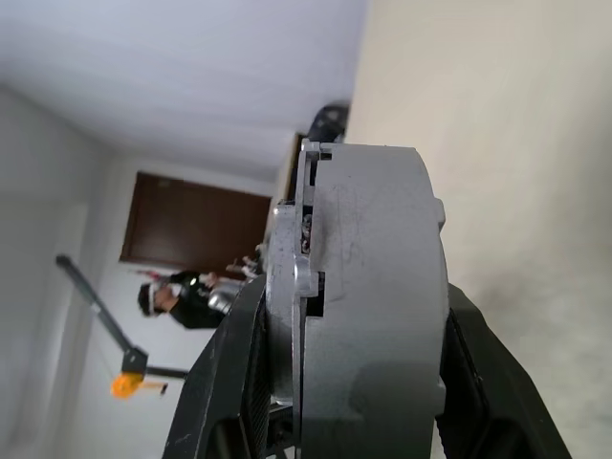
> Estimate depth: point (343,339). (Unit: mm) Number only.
64
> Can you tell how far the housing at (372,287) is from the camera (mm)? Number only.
66
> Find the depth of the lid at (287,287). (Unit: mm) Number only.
77
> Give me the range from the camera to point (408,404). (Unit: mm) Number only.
64
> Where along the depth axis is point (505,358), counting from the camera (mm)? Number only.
65
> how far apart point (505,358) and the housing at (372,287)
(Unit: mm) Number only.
26
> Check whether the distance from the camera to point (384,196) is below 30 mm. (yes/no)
no
